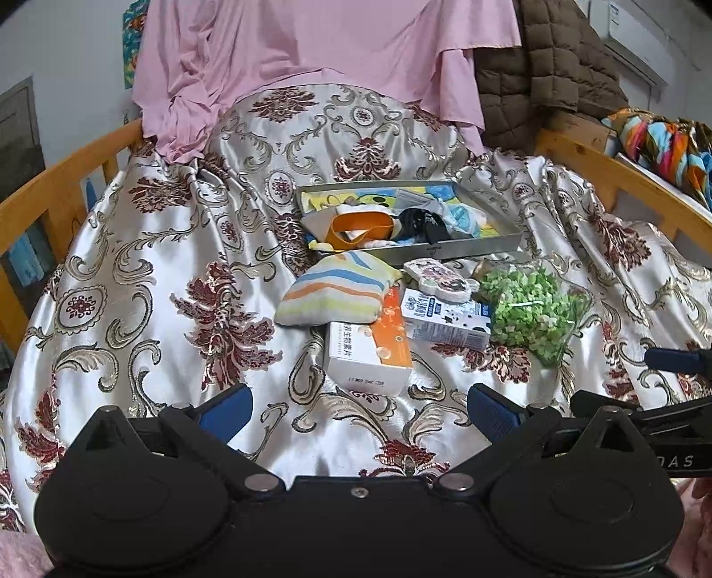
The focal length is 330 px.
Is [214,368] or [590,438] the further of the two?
[214,368]

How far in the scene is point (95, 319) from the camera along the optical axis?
0.25 meters

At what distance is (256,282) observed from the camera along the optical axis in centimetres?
40.9

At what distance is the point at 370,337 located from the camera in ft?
1.01

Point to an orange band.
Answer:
(361, 225)

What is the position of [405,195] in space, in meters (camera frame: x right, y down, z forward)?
(0.076, -0.191, 0.541)

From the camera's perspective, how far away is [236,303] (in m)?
0.36

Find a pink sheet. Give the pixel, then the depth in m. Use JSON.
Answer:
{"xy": [321, 49], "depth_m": 0.828}

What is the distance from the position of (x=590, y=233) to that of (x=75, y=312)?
777mm

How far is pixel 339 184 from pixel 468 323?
1.317 ft

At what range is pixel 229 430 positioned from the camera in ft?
0.37

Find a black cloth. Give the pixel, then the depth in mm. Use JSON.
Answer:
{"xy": [423, 222], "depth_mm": 483}

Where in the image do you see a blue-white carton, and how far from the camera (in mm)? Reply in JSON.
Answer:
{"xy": [445, 318], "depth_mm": 379}

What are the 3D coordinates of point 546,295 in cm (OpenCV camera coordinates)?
(23.9, -1.7, 38.2)

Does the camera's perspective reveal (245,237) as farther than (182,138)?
No

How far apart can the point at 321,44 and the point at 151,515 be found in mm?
1183

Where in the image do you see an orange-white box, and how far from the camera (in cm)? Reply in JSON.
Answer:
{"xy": [370, 351], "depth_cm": 29.5}

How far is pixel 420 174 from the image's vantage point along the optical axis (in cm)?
71.6

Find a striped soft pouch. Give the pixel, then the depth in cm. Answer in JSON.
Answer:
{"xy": [334, 291], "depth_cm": 32.5}

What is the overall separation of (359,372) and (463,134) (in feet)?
2.64

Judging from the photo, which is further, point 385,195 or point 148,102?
point 148,102

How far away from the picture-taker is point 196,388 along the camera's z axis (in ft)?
0.80

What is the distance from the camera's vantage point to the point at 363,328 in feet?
1.03
